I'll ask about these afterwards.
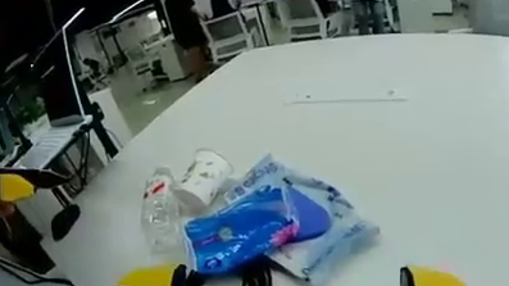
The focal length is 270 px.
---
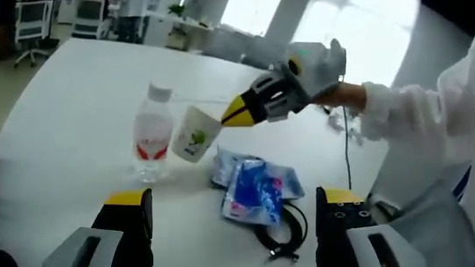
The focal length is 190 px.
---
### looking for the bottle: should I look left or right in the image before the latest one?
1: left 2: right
1

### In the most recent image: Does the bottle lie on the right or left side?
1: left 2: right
1

